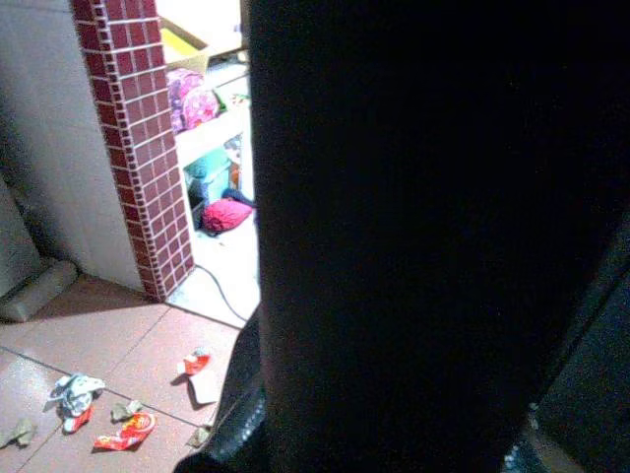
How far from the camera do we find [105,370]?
0.929m

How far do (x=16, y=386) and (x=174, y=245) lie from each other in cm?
46.6

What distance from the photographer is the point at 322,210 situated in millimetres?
59

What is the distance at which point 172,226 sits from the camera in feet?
3.529

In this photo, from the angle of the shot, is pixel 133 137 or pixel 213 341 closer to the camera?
pixel 133 137

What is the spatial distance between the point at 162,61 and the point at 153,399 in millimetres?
750

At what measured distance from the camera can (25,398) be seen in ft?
2.841

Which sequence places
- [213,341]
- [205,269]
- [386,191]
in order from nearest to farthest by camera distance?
[386,191]
[213,341]
[205,269]

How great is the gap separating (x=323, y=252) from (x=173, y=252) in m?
1.119

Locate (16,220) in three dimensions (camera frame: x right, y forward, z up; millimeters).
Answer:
(-736, 988, 21)

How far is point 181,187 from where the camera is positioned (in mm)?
1079

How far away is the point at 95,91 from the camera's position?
806 mm

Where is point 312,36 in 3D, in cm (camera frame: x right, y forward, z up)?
(0.0, 5.3, 2.5)

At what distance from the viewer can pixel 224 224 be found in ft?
4.530

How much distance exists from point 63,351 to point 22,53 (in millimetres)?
674

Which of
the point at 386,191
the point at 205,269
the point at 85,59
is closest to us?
the point at 386,191

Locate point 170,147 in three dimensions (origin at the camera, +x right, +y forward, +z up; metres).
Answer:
(-0.354, 0.989, 0.202)

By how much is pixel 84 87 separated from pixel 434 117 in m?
0.944

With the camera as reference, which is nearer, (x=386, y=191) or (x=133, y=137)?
(x=386, y=191)

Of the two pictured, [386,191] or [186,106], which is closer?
[386,191]

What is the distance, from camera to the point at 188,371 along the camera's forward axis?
92.8 centimetres

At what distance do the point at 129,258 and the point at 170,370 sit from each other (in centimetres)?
32.9

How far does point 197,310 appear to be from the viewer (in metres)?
1.096
